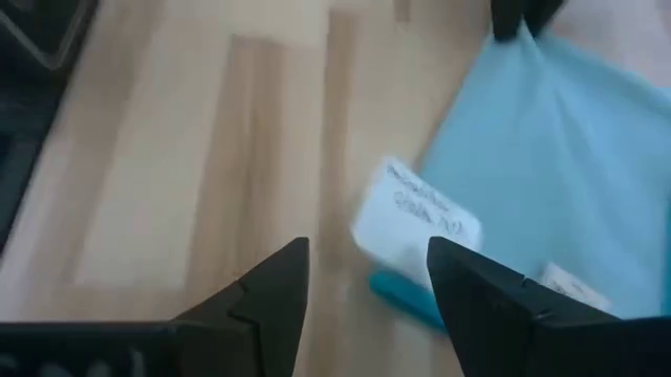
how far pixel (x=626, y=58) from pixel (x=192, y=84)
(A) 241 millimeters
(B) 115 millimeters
A
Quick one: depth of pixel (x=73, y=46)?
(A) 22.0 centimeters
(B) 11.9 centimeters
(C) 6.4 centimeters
B
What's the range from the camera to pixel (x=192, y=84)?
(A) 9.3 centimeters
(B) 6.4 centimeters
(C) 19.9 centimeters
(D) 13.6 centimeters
D
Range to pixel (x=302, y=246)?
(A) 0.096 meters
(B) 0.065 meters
A
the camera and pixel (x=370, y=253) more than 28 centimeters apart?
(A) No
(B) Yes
A
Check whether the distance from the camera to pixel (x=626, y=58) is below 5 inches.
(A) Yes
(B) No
B
